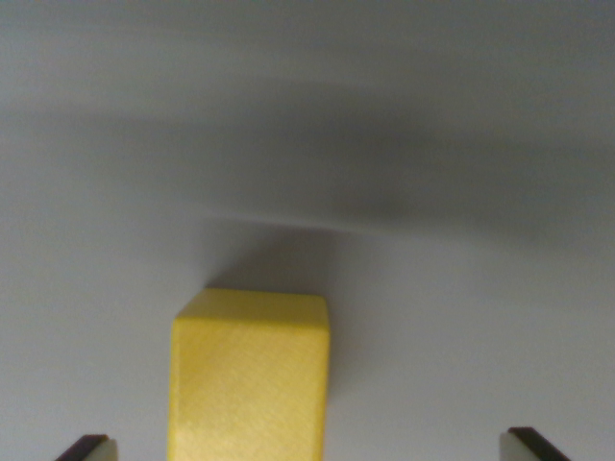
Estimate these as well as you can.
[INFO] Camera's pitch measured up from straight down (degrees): 6
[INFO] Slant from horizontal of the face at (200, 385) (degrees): 2
